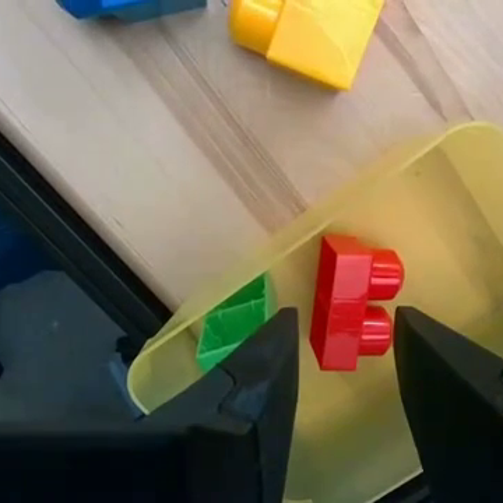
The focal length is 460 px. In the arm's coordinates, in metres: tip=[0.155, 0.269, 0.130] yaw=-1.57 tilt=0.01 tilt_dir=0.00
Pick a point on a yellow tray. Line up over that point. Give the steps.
Yellow tray: at (495, 210)
Going straight down, the gripper lands at: (331, 201)
Offset right in the picture ≈ 0.083 m
Offset up in the picture ≈ -0.004 m
Picture right, in the arm's axes = (cos(yaw), sin(yaw)) = (cos(-1.57), sin(-1.57)) = (0.001, -1.000)
Picture up, in the arm's axes = (-sin(yaw), cos(yaw)) = (1.000, 0.001)
Move = offset right * picture right + offset up * picture up = 0.083 * (0.001, -1.000) + (-0.004) * (1.000, 0.001) = (-0.004, -0.083) m
Target = tip + move = (0.155, 0.269) + (-0.004, -0.083) = (0.151, 0.186) m
Distance to move = sqrt((-0.004)^2 + (-0.083)^2) = 0.083 m
Lined up before moving (within 0.02 m)? 0.083 >= 0.02, so no
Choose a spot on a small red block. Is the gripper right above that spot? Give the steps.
Small red block: at (351, 302)
Going straight down, the gripper lands at: (331, 201)
Offset right in the picture ≈ 0.009 m
Offset up in the picture ≈ -0.043 m
Picture right, in the arm's axes = (cos(yaw), sin(yaw)) = (cos(-1.57), sin(-1.57)) = (0.001, -1.000)
Picture up, in the arm's axes = (-sin(yaw), cos(yaw)) = (1.000, 0.001)
Move = offset right * picture right + offset up * picture up = 0.009 * (0.001, -1.000) + (-0.043) * (1.000, 0.001) = (-0.043, -0.009) m
Target = tip + move = (0.155, 0.269) + (-0.043, -0.009) = (0.112, 0.260) m
Distance to move = sqrt((-0.043)^2 + (-0.009)^2) = 0.044 m
Lined up (within 0.02 m)? 0.044 >= 0.02, so no
